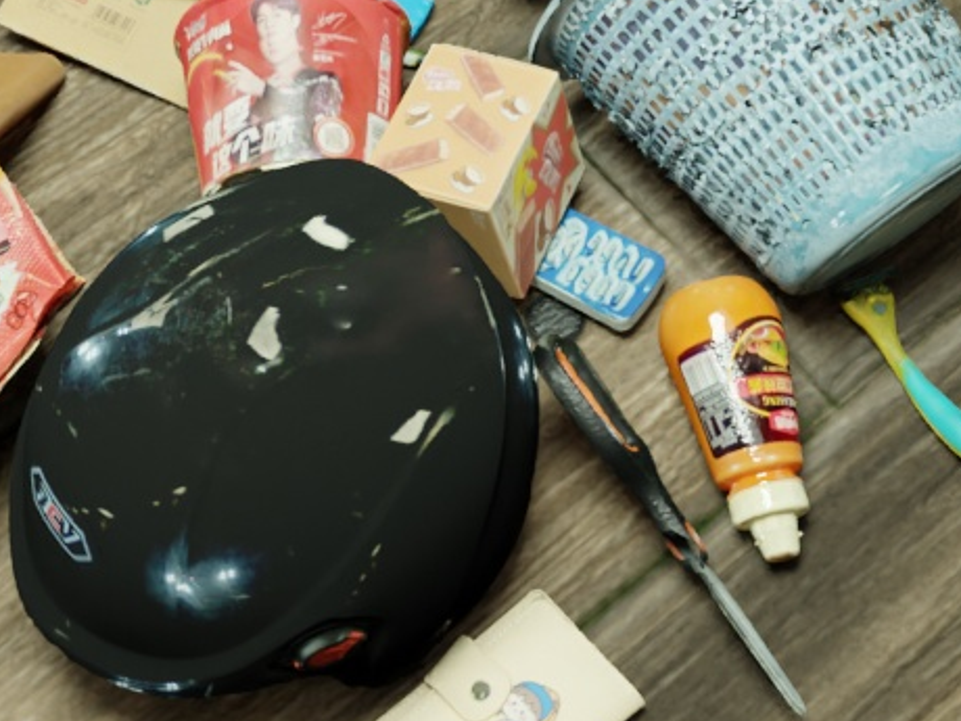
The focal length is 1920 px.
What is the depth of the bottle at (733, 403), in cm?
100.8
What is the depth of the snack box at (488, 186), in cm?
104.8
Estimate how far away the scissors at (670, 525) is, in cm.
98.9
